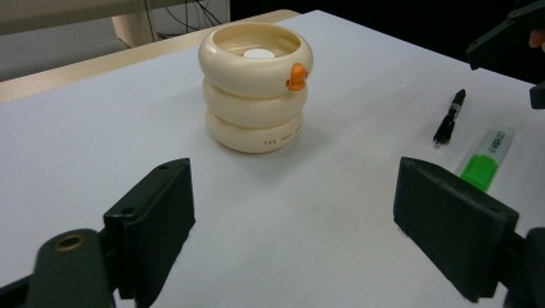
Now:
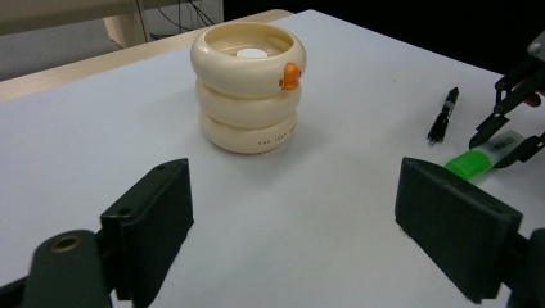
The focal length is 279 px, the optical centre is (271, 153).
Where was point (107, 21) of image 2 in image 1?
[115, 20]
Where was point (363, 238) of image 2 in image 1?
[367, 238]
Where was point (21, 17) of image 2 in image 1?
[31, 16]
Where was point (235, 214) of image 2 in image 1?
[241, 213]
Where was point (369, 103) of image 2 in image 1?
[375, 104]
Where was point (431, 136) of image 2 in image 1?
[437, 138]
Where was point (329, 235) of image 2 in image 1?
[333, 235]
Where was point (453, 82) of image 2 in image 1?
[461, 85]
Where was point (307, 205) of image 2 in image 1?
[312, 205]
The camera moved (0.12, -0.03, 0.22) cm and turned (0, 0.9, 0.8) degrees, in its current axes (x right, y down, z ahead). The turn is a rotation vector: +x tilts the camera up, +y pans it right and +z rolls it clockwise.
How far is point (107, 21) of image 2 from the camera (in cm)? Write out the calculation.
Same point in image 1: (115, 20)
Lens distortion: small
With the camera's turn undone = (115, 20) rotated by (0, -0.9, -0.8) degrees = (107, 21)
Shift in x = 107 - 107 = 0 px, too small to triangulate
Estimated depth ≈ 182.2 cm
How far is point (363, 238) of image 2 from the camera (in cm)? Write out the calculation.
Same point in image 1: (367, 238)
Lens distortion: small
With the camera's turn undone = (367, 238) rotated by (0, -0.9, -0.8) degrees = (363, 236)
Shift in y = 236 - 238 = -2 px, too small to triangulate
Estimated depth ≈ 21.9 cm
